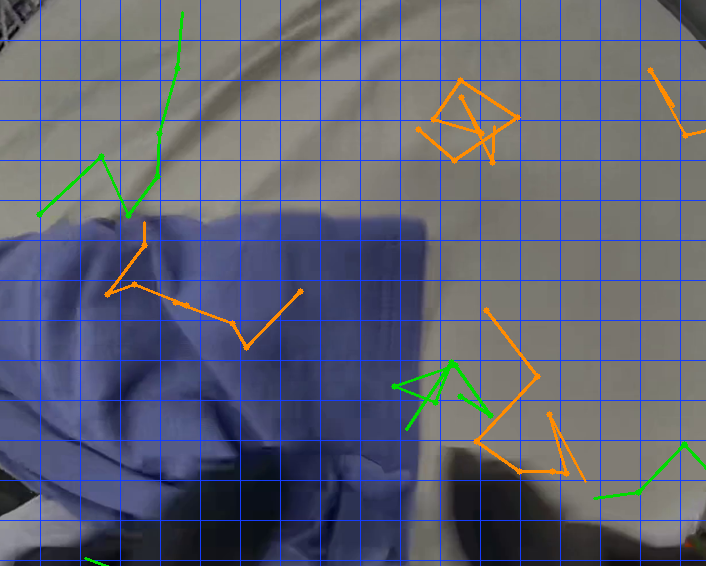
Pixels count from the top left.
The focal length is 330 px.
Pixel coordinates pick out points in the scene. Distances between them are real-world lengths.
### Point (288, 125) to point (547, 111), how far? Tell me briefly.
About 16.1cm.

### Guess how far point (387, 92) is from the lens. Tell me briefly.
Maybe 17.0cm.

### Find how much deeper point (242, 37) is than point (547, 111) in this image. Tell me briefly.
3.1cm farther.

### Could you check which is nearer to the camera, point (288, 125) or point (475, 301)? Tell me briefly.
Should be point (475, 301).

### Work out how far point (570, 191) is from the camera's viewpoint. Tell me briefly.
The depth is 15.5cm.

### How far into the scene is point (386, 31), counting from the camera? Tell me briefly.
Its depth is about 19.0cm.

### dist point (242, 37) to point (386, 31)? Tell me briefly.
Somewhere around 10.9cm.

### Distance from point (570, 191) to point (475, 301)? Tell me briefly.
My estimate is 9.0cm.

